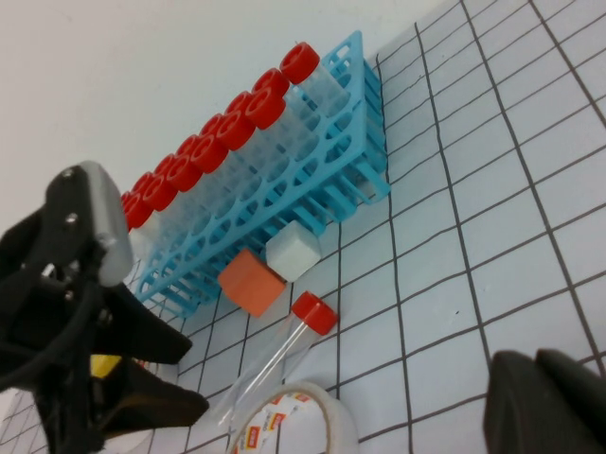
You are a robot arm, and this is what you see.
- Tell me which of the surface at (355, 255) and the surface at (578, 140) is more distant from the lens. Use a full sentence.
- Of the surface at (355, 255) and the surface at (578, 140), the more distant from the viewpoint is the surface at (355, 255).
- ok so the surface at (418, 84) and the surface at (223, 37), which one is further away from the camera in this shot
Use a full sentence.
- Looking at the surface at (418, 84) and the surface at (223, 37), the one further back is the surface at (223, 37).
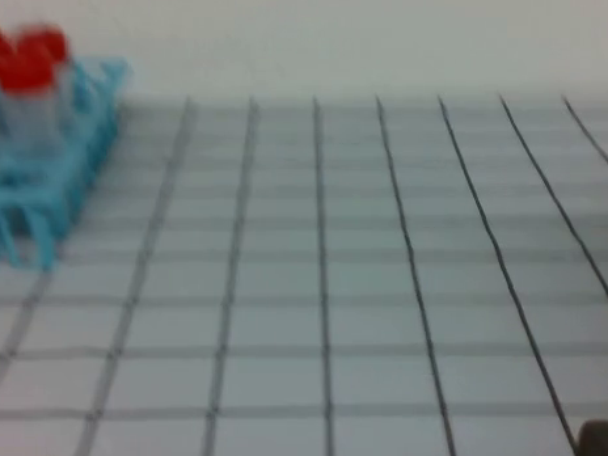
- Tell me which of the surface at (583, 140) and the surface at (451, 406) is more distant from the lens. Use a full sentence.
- Of the surface at (583, 140) and the surface at (451, 406), the more distant from the viewpoint is the surface at (583, 140).
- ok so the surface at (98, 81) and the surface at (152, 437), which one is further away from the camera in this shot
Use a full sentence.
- Looking at the surface at (98, 81) and the surface at (152, 437), the one further back is the surface at (98, 81).
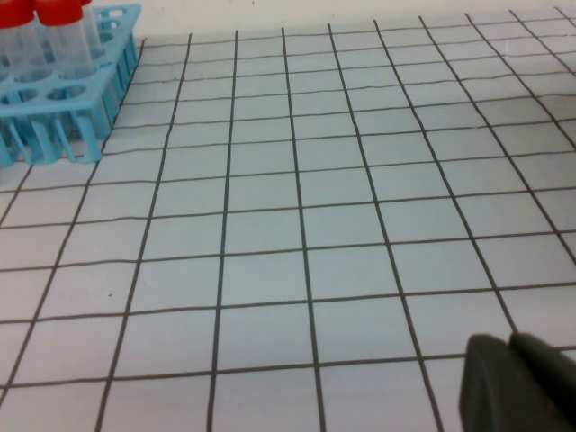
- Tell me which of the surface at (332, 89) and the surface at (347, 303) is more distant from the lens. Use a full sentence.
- Of the surface at (332, 89) and the surface at (347, 303), the more distant from the viewpoint is the surface at (332, 89).
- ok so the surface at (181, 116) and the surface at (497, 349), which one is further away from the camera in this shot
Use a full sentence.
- Looking at the surface at (181, 116) and the surface at (497, 349), the one further back is the surface at (181, 116).
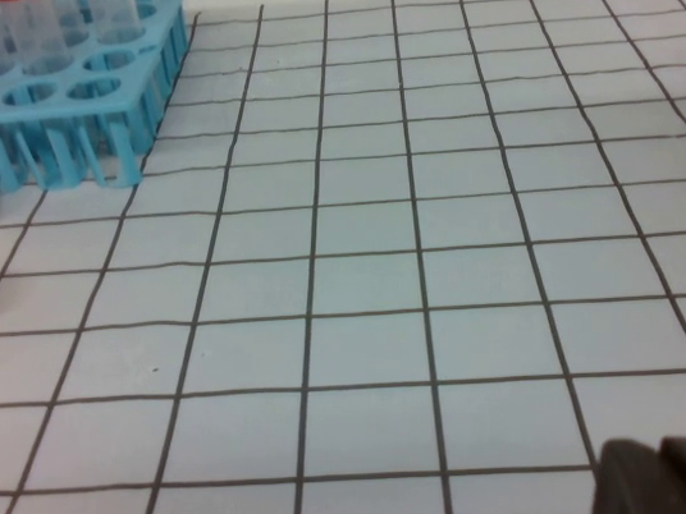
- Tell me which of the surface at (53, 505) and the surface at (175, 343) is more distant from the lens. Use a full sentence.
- Of the surface at (53, 505) and the surface at (175, 343), the more distant from the viewpoint is the surface at (175, 343).
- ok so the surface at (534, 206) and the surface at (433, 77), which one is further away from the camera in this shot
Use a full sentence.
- Looking at the surface at (534, 206) and the surface at (433, 77), the one further back is the surface at (433, 77).
